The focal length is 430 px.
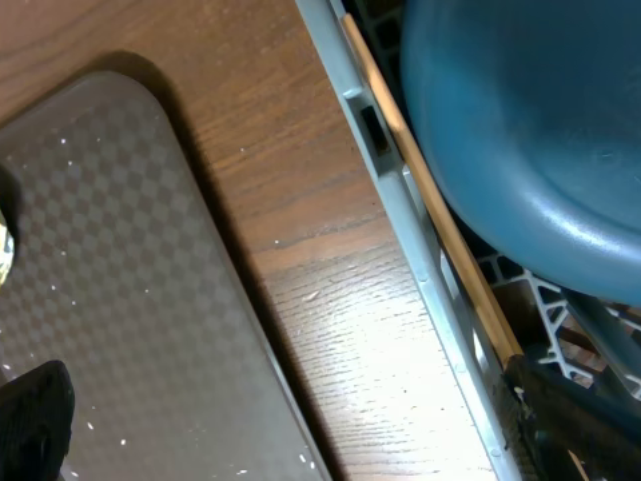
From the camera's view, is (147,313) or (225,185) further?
(147,313)

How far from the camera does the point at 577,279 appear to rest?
0.165 meters

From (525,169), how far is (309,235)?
14.9 centimetres

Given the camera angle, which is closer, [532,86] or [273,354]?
[532,86]

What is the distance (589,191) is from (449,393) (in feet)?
0.599

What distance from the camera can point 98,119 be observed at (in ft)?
0.922

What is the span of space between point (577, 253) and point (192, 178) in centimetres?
21.5

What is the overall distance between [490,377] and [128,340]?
0.269 meters

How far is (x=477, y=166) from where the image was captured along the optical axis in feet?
0.515

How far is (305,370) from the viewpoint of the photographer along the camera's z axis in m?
0.308

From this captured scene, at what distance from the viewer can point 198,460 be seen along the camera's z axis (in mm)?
354

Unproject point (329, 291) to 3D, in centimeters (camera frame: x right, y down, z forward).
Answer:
(0.5, 3.3, 28.5)

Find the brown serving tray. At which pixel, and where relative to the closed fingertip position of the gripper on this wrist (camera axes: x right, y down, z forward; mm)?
(122,294), offset (-144, 7, 227)

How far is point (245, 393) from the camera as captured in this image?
0.322 metres

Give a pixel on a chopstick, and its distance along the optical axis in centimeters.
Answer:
[422, 181], 17.3 centimeters

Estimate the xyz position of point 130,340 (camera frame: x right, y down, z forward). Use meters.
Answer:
(-0.152, 0.080, 0.332)

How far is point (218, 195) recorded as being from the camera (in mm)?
282

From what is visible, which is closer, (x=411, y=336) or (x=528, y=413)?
(x=528, y=413)

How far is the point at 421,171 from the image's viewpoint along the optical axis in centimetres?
17.3
